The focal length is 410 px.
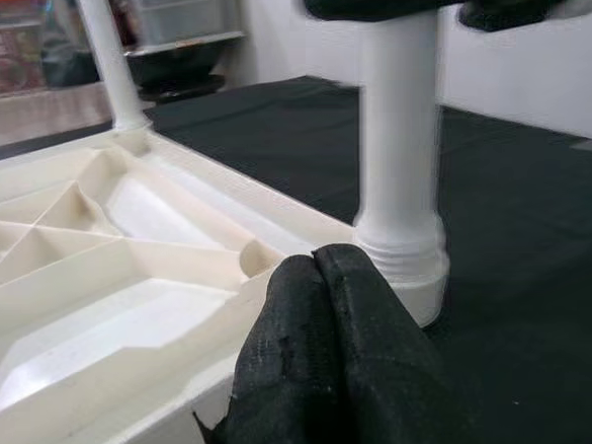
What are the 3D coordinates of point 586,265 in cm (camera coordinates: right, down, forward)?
(20.1, 3.0, 28.3)

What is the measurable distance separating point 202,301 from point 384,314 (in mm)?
217

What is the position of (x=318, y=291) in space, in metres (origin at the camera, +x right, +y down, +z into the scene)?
(0.004, 0.013, 0.077)

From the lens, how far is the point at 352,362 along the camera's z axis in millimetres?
62

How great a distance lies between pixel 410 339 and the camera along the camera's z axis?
6.6 centimetres

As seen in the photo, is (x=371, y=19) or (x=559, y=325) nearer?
(x=371, y=19)

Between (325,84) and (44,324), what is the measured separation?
732mm

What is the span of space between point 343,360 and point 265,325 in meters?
0.015

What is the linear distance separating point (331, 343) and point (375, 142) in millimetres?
152

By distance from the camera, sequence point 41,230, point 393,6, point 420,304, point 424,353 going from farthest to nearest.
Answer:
point 41,230, point 420,304, point 393,6, point 424,353

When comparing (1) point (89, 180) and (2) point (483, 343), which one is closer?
(2) point (483, 343)

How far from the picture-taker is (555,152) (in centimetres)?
46.7

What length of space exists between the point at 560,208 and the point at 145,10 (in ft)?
3.573

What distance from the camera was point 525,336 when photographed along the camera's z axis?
0.230m

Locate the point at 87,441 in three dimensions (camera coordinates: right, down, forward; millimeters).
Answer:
(-87, 91, 168)

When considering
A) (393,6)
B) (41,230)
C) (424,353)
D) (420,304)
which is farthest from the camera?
(41,230)

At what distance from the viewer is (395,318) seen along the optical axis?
69 millimetres

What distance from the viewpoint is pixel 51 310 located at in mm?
276

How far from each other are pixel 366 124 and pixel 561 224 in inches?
8.88

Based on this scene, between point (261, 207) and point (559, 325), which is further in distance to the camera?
point (261, 207)

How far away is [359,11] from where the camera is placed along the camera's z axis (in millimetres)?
163

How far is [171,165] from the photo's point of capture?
490 mm

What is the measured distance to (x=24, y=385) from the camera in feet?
0.743
